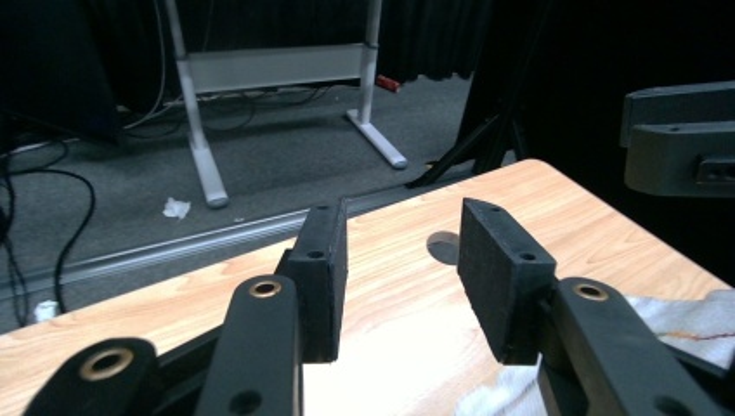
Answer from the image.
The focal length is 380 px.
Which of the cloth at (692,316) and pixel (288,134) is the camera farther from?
Pixel (288,134).
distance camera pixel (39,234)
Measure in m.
Approx. 1.129 m.
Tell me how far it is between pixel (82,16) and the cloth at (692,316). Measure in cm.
Approx. 144.9 cm.
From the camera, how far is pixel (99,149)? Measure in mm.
Approx. 1469 mm.
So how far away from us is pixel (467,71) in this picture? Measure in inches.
Approx. 100.0 in.
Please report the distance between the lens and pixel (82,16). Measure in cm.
Approx. 103.7 cm.
